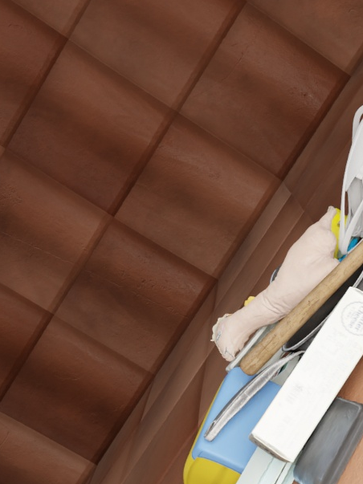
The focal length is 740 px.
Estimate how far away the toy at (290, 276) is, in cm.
115.1
